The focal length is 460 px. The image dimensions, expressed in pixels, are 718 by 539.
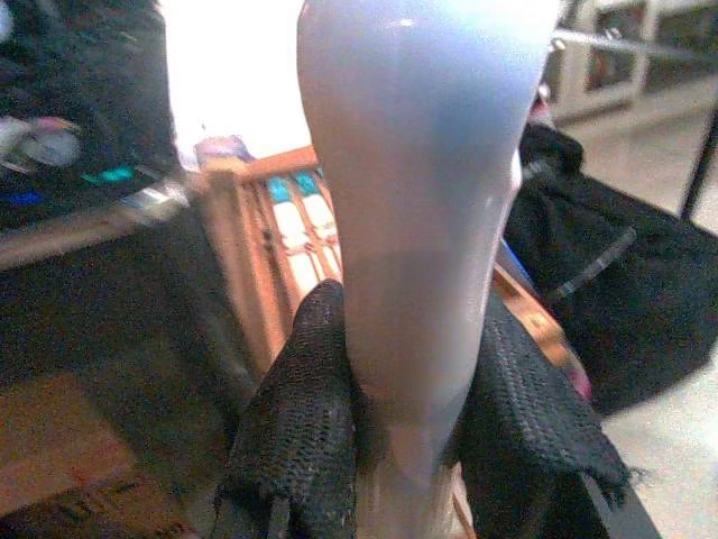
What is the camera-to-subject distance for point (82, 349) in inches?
7.72

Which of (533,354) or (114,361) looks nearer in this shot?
(533,354)

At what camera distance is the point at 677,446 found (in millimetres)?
696

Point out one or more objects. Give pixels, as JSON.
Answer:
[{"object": "pale broom handle", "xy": [420, 191]}]

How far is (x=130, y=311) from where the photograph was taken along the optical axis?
0.197 metres

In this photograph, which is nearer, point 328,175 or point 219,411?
point 328,175

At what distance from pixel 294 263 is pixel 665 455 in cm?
63.1

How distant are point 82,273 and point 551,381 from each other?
177 mm

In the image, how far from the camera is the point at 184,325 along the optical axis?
21.5 centimetres

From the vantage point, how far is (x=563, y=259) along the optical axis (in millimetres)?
650

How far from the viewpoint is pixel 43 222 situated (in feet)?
0.549

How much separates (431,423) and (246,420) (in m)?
0.026

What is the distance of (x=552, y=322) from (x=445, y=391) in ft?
1.180

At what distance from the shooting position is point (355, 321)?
0.205 ft

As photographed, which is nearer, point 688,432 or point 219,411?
point 219,411

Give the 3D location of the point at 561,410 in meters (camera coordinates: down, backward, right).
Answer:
(0.018, -0.058, 0.026)

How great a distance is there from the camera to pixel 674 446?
2.284 feet

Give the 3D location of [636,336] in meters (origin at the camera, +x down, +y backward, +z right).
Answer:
(0.092, -0.627, 0.383)
